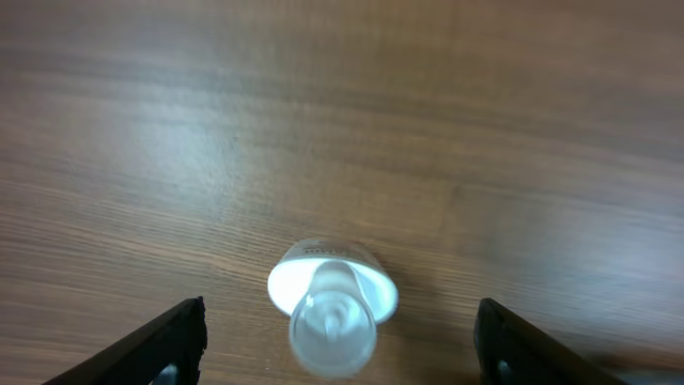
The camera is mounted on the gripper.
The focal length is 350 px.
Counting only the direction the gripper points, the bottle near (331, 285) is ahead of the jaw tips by 29 millimetres.
